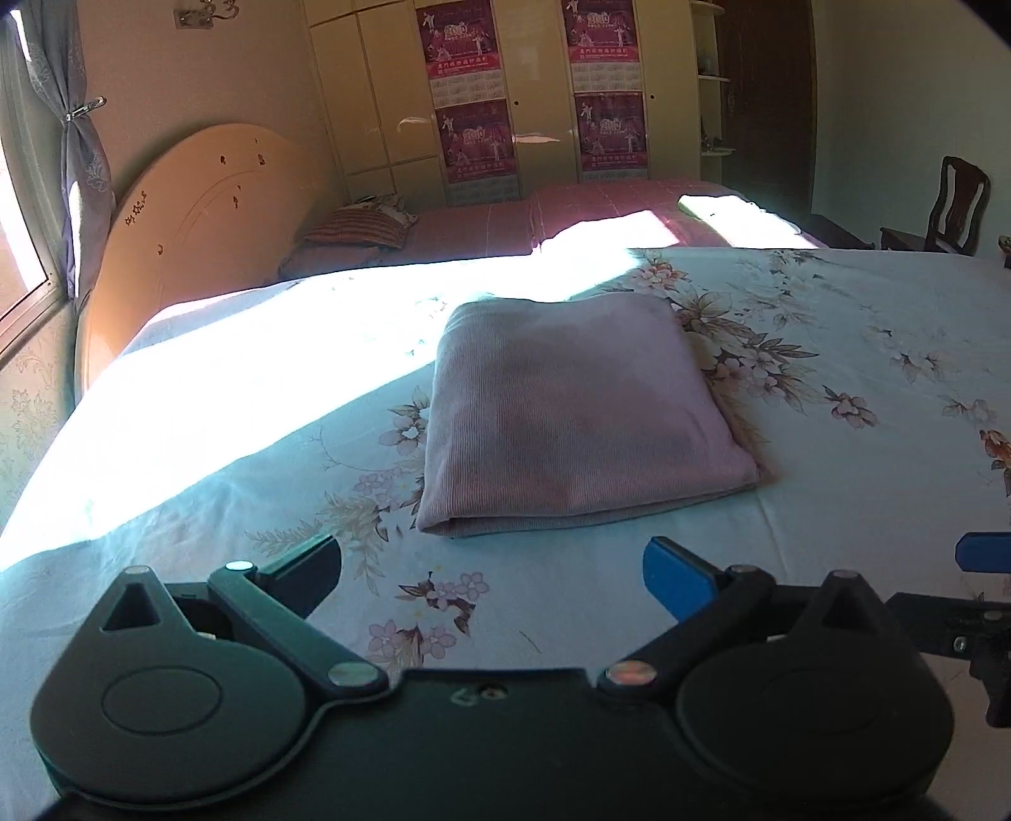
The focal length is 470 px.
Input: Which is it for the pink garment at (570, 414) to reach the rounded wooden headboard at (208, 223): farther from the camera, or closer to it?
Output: farther
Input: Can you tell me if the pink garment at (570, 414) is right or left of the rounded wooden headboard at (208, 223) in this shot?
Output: right
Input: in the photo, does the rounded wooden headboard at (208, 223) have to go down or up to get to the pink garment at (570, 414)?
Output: down
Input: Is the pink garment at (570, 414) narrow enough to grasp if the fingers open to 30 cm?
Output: yep
